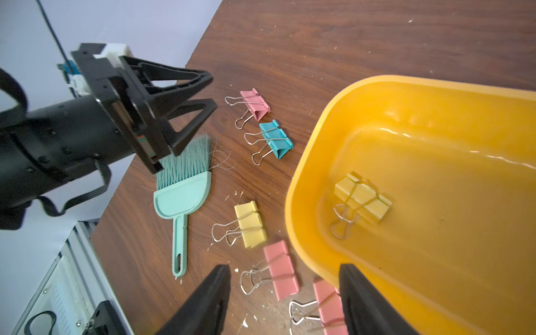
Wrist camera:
What's the left/right, up/down, in/out move that gets the jaws onto the yellow storage box at pixel (x=318, y=162)?
Right: 0.044 meters / up: 0.006 meters / forward: 0.115 meters
how far should the hand go to the side and up or down to be in front of the teal clip at pixel (x=275, y=139)
Left: 0.001 meters / up: 0.005 meters
how far is the yellow clip at pixel (x=249, y=224) off the gripper centerline, left or right?
Left: 0.034 meters
find the forward offset of the mint hand brush at pixel (x=181, y=197) from the fingertips along the gripper's axis
Approx. 0.195 meters
Relative to the hand, does the mint hand brush at pixel (x=181, y=197) fall on the left or right?
Left
how far forward along the approach axis is the yellow clip at pixel (x=249, y=224) relative to the finger tips
Approx. 0.120 meters
